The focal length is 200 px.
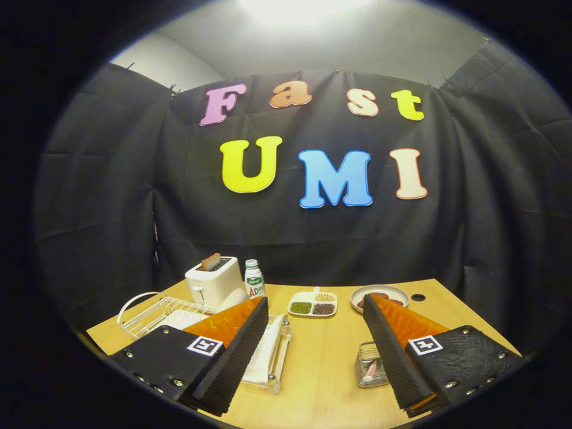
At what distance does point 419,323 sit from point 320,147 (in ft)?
3.03

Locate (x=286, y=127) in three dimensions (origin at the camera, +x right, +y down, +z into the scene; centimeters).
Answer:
(-1.5, -50.2, 90.1)

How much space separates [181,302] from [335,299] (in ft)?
1.62

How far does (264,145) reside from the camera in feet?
3.00

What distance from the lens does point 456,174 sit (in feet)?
2.34

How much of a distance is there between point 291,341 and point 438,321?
1.351 ft

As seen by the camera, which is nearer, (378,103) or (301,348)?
(301,348)

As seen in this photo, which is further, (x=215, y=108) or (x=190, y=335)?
(x=215, y=108)

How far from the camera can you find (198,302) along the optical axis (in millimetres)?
484

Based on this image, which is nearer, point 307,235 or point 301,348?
point 301,348

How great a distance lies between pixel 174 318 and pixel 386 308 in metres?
0.61

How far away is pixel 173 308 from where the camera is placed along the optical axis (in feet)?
1.61

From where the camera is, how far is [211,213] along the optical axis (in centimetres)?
93.4

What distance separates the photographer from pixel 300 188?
0.90 m

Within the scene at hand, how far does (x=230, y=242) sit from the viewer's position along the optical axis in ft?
3.05

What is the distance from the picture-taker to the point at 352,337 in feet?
1.23

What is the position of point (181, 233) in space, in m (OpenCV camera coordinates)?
(-0.568, 0.106, 0.941)

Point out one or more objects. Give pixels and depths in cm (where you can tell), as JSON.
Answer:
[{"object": "folded white cloth", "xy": [268, 354]}, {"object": "white wire dish rack", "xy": [151, 311]}, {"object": "round plate", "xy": [380, 296]}, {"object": "white toaster", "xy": [213, 283], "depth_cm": 49.5}, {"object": "small clear wire basket", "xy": [367, 364]}, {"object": "wooden table", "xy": [326, 357], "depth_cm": 31.0}]
